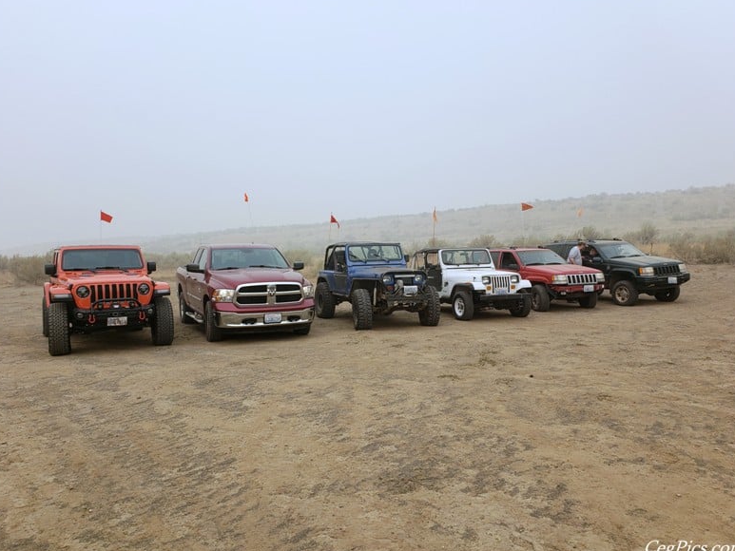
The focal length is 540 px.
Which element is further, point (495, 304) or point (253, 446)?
point (495, 304)

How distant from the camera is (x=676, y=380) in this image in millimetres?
6116

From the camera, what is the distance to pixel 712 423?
15.4ft

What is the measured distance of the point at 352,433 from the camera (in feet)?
15.4

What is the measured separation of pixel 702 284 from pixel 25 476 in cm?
1793

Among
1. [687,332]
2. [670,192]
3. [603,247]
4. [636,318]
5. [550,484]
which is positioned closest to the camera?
[550,484]

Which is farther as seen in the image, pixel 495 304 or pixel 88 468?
pixel 495 304

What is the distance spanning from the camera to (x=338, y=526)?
317cm

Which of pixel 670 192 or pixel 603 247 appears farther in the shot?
pixel 670 192

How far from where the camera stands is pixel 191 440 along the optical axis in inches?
183

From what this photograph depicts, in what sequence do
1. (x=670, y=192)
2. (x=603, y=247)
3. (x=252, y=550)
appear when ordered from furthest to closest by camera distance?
(x=670, y=192) > (x=603, y=247) > (x=252, y=550)

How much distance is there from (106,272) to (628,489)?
28.4 feet

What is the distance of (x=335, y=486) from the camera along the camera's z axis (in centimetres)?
368

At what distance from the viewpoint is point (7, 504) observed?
3.57 meters

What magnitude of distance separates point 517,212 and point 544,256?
62037 mm

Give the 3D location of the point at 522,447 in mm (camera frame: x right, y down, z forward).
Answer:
(1211, 1350, 4250)

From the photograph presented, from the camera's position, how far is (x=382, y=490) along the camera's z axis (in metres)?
3.61

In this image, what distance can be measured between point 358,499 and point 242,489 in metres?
0.81

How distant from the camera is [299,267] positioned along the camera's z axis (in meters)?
10.3

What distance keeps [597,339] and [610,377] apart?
9.02 feet

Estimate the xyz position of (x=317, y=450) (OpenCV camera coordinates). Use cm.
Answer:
(-40, 140, 435)

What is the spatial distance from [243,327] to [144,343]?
197 centimetres

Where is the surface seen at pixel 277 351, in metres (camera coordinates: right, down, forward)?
(-1.43, 1.20, 8.59)
